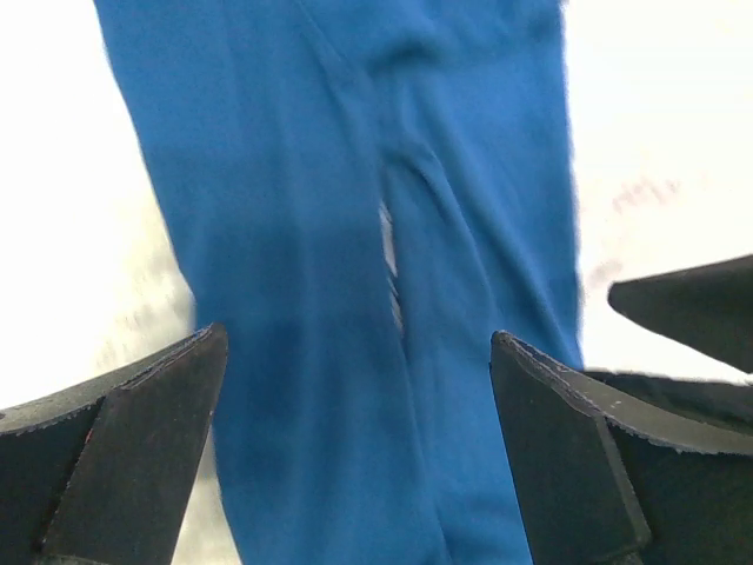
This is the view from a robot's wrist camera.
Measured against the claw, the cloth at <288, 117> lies left.
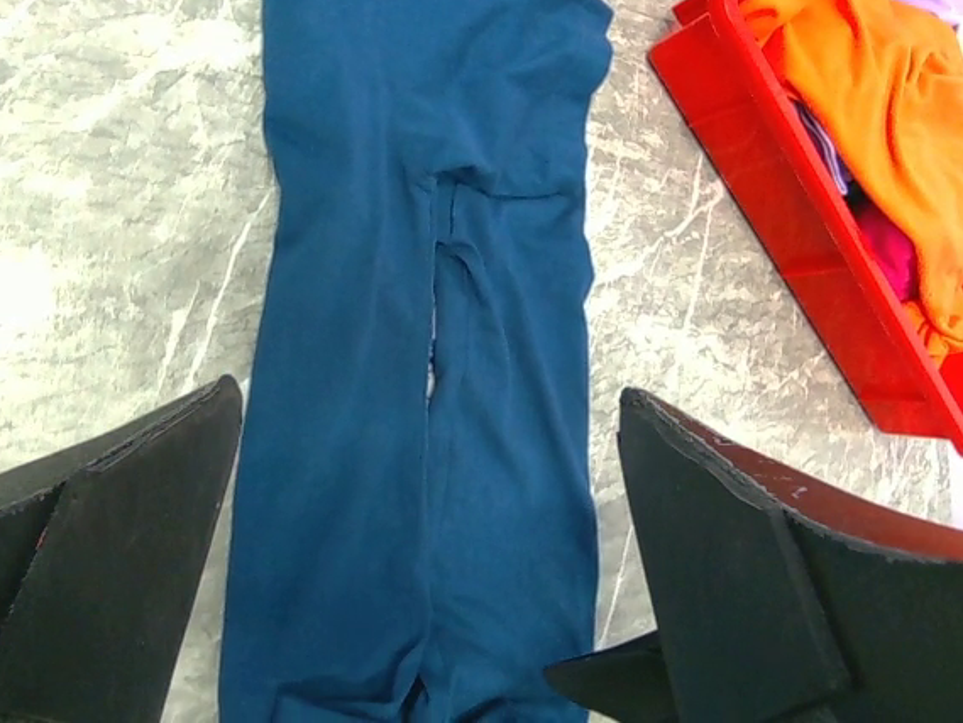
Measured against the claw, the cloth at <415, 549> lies left.
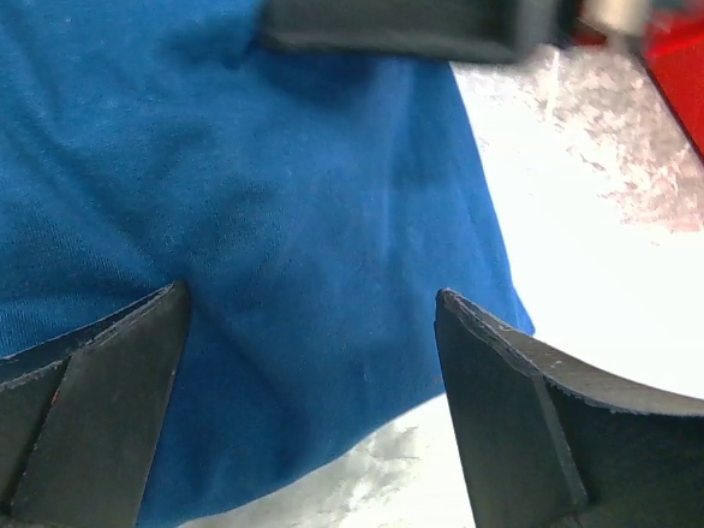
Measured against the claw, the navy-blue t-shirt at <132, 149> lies left.
